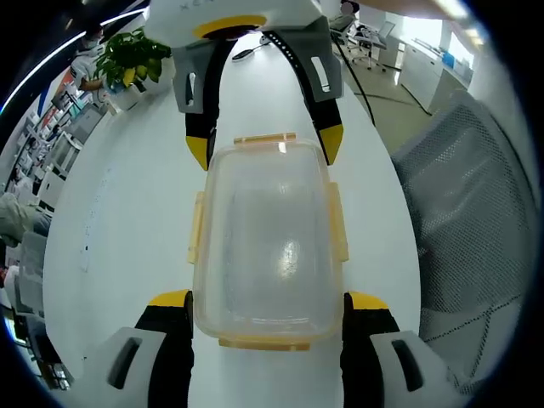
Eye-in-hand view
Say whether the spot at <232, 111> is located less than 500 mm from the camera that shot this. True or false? True
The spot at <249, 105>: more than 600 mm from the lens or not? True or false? False
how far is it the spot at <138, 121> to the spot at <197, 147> 488 mm
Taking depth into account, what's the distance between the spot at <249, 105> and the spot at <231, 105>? 42 mm
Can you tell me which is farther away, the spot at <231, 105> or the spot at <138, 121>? The spot at <138, 121>
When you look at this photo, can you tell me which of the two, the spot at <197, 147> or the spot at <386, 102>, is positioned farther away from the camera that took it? The spot at <386, 102>
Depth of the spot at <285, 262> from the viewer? 162 mm
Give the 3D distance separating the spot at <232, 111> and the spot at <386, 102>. 1869 mm
